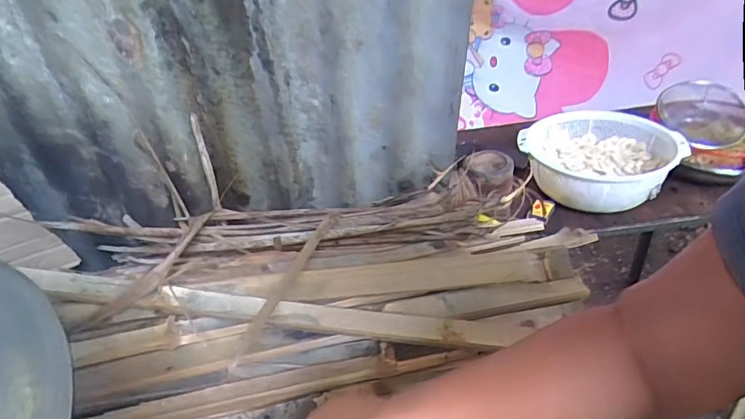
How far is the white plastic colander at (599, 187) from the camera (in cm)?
98.2
